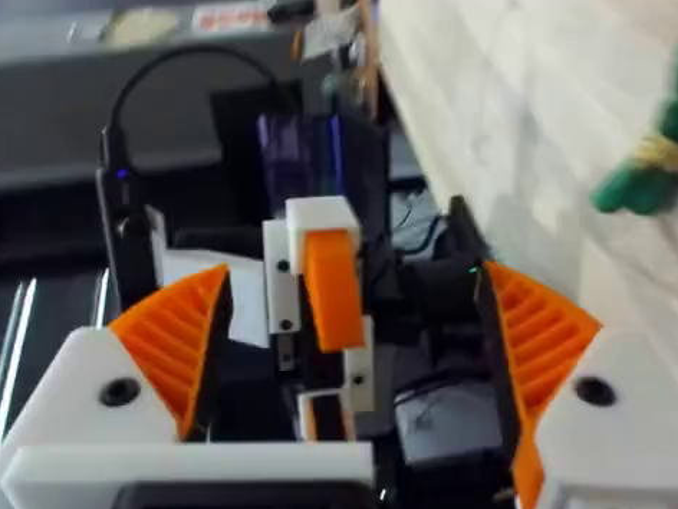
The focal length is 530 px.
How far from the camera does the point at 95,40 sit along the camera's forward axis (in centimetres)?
336.4

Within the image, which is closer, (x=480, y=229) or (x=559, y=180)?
(x=559, y=180)

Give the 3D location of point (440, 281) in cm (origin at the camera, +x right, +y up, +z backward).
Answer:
(8.7, -2.3, -45.3)

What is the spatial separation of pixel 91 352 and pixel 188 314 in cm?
2.8

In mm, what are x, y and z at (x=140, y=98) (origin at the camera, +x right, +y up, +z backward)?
(-1304, 1025, -3441)

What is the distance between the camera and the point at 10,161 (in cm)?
347.5

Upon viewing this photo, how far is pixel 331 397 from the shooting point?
0.349m

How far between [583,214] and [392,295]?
6.19 inches

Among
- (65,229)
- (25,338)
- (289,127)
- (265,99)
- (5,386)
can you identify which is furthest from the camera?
(65,229)

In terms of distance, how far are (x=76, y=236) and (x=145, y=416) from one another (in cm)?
356.9

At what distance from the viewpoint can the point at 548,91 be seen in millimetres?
335

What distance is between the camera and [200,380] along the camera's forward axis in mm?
130

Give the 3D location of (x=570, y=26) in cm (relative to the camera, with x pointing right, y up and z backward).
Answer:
(13.4, 13.2, -30.0)

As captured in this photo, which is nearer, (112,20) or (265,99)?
(265,99)

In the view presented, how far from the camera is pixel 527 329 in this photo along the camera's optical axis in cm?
18.5

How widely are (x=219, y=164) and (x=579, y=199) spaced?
366.2 cm

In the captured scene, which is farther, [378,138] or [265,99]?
[265,99]

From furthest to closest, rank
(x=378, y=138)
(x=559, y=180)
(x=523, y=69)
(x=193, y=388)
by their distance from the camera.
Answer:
1. (x=378, y=138)
2. (x=523, y=69)
3. (x=559, y=180)
4. (x=193, y=388)

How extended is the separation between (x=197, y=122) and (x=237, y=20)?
2.428 feet

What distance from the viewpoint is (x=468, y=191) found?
20.26 inches

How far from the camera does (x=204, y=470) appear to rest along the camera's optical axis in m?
0.100

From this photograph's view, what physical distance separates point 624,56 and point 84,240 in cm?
348.0

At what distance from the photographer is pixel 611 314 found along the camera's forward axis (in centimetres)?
29.8
